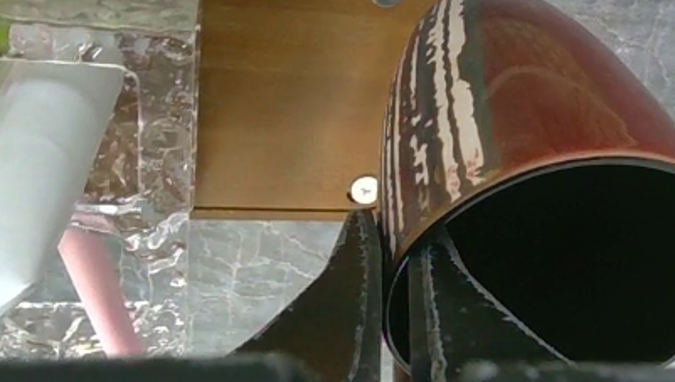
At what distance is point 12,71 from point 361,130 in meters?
0.13

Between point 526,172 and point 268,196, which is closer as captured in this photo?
point 526,172

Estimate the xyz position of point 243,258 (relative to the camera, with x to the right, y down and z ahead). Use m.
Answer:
(-0.039, 0.028, 0.315)

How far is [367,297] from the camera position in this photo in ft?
0.32

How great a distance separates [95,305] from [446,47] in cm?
11.1

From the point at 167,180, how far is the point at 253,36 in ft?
0.28

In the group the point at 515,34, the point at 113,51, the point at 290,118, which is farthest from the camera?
the point at 290,118

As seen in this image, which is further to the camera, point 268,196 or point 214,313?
point 214,313

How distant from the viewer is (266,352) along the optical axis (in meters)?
0.08

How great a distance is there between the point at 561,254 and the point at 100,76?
0.11 meters

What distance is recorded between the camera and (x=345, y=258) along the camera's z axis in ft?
0.37

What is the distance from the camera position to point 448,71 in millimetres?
136

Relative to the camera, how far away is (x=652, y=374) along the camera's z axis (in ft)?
0.11

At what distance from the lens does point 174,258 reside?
0.18 m

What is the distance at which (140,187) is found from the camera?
175 millimetres

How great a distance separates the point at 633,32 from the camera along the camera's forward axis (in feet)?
0.96

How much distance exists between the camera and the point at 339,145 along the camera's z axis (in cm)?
26.8

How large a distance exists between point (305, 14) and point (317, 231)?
0.10 m

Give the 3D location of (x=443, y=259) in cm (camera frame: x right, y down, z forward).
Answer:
(1.6, 1.0, 11.1)

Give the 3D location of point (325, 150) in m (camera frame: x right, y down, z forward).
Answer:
(-0.004, -0.015, 0.269)

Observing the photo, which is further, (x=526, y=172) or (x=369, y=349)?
(x=526, y=172)

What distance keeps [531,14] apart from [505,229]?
5.1 centimetres

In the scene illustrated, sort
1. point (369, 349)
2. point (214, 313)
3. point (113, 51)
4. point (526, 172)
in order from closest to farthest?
point (369, 349) < point (526, 172) < point (113, 51) < point (214, 313)
